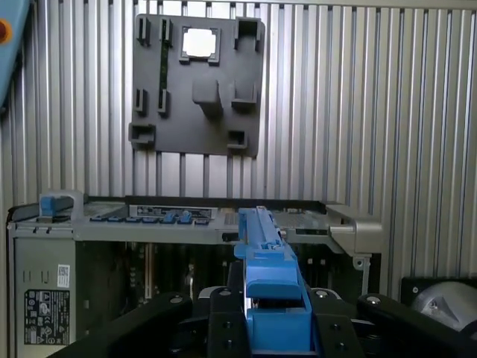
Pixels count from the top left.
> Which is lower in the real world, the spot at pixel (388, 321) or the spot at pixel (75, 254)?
The spot at pixel (75, 254)
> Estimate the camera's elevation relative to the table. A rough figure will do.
Approximately 483 millimetres
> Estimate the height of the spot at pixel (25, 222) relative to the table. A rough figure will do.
Approximately 162 millimetres
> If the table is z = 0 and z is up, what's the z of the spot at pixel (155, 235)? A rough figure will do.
Approximately 165 millimetres
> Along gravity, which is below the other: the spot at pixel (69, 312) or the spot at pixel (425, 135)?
The spot at pixel (425, 135)
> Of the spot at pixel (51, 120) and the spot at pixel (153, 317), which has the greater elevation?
The spot at pixel (153, 317)
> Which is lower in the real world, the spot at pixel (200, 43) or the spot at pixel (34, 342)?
The spot at pixel (200, 43)
